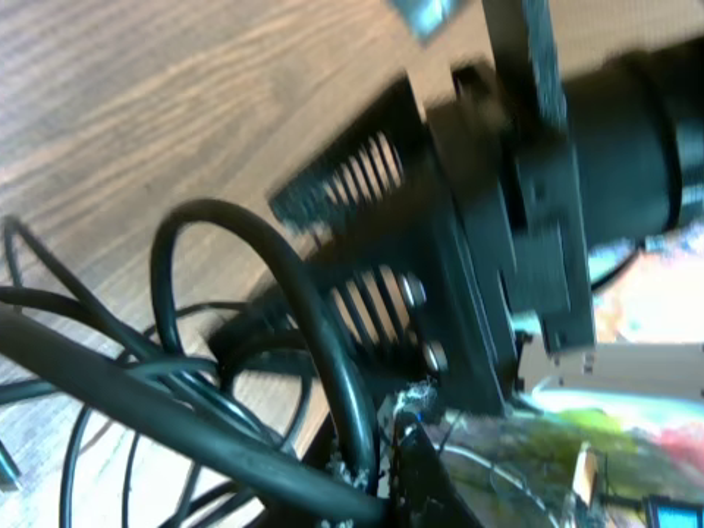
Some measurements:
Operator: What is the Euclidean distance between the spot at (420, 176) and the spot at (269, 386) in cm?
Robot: 34.8 centimeters.
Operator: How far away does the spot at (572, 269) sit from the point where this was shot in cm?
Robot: 11.2 centimeters.
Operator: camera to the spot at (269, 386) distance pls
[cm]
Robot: 41.7 centimeters.
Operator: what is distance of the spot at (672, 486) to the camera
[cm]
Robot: 138.4 centimeters.
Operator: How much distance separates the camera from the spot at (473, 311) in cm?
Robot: 10.6 centimeters.
